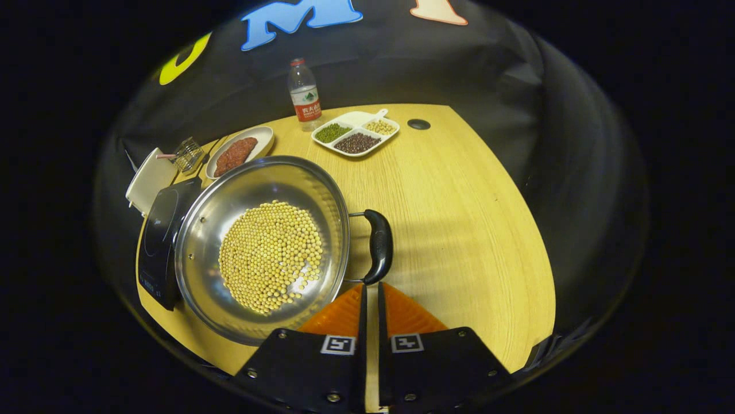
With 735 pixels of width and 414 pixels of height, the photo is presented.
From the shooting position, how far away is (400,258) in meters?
0.212

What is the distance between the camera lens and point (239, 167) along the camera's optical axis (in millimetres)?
226

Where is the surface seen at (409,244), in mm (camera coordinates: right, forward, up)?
(51, 222, -47)

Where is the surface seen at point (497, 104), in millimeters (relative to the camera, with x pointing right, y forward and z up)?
(410, 375, 386)

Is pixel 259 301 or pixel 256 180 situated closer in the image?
pixel 259 301

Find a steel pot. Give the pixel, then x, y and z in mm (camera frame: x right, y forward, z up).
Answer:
[261, 253], at (-145, 213, -64)

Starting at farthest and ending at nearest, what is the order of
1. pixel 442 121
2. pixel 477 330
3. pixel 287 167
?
pixel 442 121 > pixel 287 167 > pixel 477 330

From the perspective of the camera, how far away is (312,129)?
0.394m

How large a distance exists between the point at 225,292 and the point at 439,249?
0.302 metres

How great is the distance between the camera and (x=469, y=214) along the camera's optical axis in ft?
0.778

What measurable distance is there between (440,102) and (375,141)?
33.4cm

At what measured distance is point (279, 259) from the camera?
0.683 feet

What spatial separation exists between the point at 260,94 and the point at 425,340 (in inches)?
25.99

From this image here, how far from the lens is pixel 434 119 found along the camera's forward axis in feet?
1.308

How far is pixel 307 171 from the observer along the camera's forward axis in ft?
0.708

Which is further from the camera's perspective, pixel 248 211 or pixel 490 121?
pixel 490 121

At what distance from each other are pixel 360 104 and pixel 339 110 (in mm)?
67

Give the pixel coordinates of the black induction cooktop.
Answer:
(161, 233)

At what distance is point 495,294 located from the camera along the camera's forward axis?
16.8 cm
